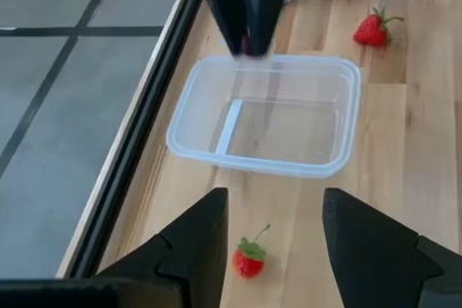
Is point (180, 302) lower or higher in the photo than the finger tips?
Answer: Lower.
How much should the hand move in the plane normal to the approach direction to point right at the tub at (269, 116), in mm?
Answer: Right: 11 mm, down: 53 mm.
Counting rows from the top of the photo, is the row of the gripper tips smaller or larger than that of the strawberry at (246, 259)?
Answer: Smaller.
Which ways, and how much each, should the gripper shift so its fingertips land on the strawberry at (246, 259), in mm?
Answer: Left: 13 mm, down: 146 mm, forward: 166 mm.
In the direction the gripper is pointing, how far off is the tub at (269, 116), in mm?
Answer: 287 mm.
